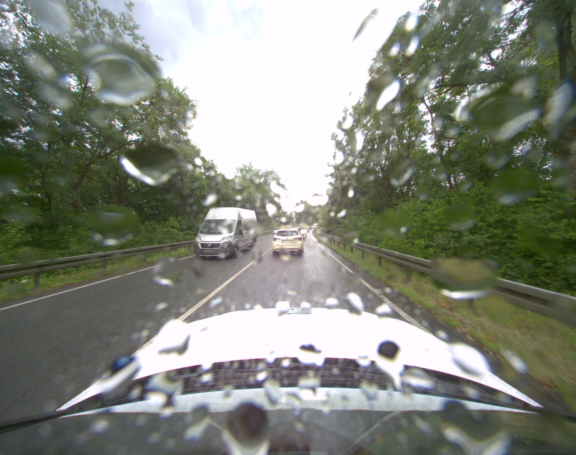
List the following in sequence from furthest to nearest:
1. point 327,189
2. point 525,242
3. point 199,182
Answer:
point 327,189, point 199,182, point 525,242

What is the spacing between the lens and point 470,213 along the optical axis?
7281 millimetres

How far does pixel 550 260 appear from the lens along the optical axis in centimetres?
487

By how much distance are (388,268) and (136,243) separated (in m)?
13.5

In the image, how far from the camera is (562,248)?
14.4ft

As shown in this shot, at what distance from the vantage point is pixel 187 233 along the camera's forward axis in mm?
19198

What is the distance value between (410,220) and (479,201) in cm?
217

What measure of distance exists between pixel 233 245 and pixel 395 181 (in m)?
17.3

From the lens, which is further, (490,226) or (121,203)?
(121,203)

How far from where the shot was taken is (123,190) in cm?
1549

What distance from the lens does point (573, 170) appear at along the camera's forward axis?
5524 millimetres

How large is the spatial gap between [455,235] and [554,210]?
2.15 metres

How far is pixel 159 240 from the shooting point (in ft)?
47.3

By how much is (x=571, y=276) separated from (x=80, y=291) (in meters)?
10.8

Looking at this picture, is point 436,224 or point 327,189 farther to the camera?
point 327,189

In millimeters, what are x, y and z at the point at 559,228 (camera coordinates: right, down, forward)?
(5676, 40, 4580)

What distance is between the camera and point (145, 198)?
683 inches

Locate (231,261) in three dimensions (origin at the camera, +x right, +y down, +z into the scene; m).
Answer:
(-2.70, 1.56, 9.64)

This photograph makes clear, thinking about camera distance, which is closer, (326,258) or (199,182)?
(326,258)

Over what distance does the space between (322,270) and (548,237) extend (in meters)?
5.29

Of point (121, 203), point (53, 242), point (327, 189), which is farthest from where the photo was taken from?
point (327, 189)

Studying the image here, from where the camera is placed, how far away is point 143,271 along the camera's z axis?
25.6ft

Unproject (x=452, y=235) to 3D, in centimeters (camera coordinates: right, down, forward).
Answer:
(508, 29, 683)
